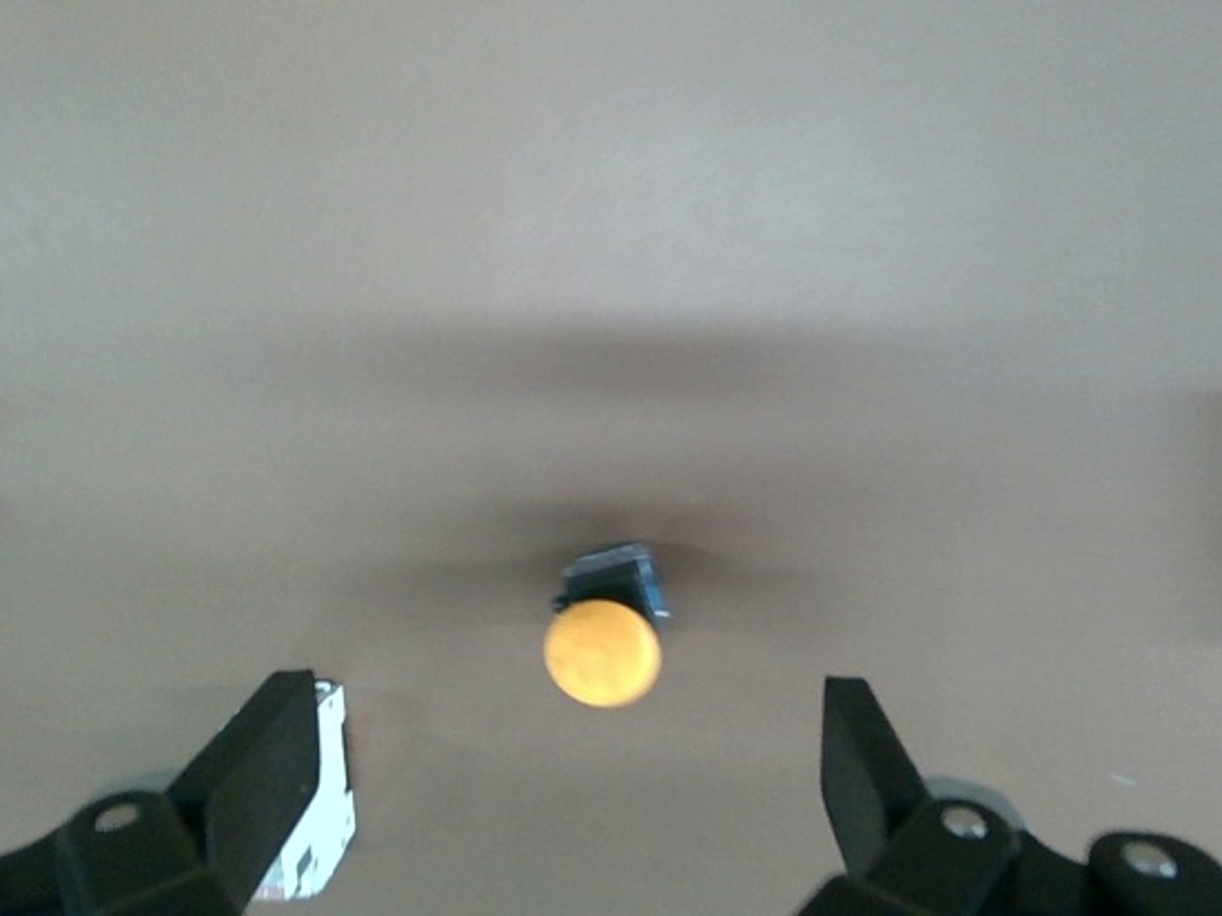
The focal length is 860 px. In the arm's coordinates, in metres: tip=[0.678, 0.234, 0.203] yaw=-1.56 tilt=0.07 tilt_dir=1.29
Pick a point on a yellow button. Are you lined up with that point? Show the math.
Yellow button: pixel (602, 648)
Going straight down, the gripper lands at: (637, 481)
Error right in the picture ≈ -0.008 m
Error up in the picture ≈ -0.045 m
Picture right, in the arm's axes = (cos(yaw), sin(yaw)) = (cos(-1.56), sin(-1.56)) = (0.011, -1.000)
Picture up, in the arm's axes = (-sin(yaw), cos(yaw)) = (1.000, 0.011)
Move = error right * picture right + error up * picture up = -0.008 * (0.011, -1.000) + (-0.045) * (1.000, 0.011) = (-0.045, 0.008) m
Goal = tip + move = (0.678, 0.234) + (-0.045, 0.008) = (0.633, 0.242) m
Distance to move = sqrt((-0.045)^2 + 0.008^2) = 0.046 m
Lined up (within 0.02 m)? 0.046 >= 0.02, so no
